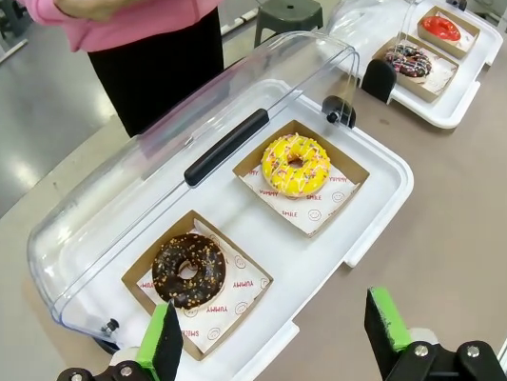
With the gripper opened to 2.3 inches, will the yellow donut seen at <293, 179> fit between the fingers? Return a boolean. false
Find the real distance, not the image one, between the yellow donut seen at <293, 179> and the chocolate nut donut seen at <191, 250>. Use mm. 160
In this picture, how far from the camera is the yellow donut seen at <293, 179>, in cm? 45.2
